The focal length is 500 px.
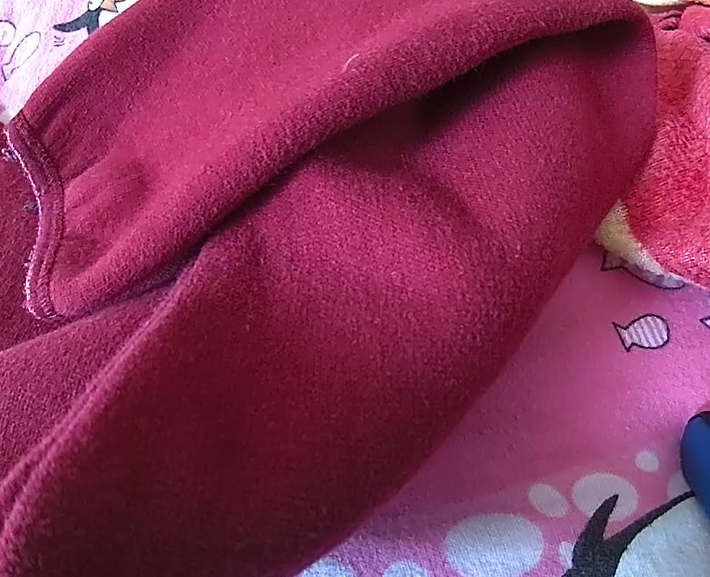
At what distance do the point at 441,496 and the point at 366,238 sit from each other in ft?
0.181

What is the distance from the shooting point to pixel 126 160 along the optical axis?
105 mm

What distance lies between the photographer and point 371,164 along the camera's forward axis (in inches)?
3.25

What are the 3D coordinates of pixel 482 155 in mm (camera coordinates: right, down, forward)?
(22, -24, 83)

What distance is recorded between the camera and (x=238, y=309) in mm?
74

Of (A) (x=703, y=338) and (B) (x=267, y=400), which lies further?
(A) (x=703, y=338)

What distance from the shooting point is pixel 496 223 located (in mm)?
80

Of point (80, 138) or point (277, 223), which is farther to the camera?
point (80, 138)

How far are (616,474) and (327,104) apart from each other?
0.093m

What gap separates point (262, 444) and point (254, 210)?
38 millimetres

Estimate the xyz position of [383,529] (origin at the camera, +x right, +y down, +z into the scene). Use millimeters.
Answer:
(4, 49, 94)

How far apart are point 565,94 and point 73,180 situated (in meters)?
0.115

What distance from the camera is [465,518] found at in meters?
0.091

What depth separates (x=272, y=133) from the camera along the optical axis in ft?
0.271

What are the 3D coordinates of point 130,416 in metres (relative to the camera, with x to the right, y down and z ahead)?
(-0.032, 0.017, 0.062)

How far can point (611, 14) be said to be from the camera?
0.087 metres

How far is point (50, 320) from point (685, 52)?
0.620 feet

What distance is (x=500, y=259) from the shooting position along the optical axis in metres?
0.078

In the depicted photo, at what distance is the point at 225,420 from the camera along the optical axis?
0.220 ft

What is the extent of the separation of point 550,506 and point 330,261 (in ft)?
0.216
